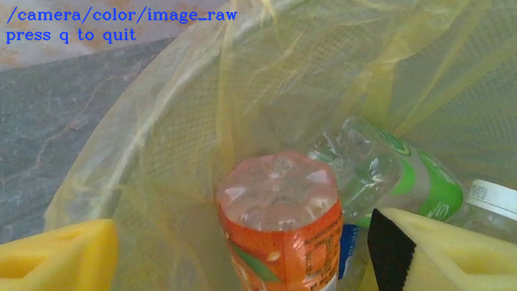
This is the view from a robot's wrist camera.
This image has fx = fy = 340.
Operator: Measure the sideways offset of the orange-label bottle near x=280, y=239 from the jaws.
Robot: The TCP must translate sideways to align with the orange-label bottle near x=280, y=239, by 0.7 inches to the right.
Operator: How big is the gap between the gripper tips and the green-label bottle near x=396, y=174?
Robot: Measured at the fingertips, my distance to the green-label bottle near x=396, y=174 is 5.5 inches.
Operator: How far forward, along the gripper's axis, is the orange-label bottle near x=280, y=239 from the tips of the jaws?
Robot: Counting only the direction the gripper points, the orange-label bottle near x=280, y=239 is ahead of the jaw tips by 1.5 inches.
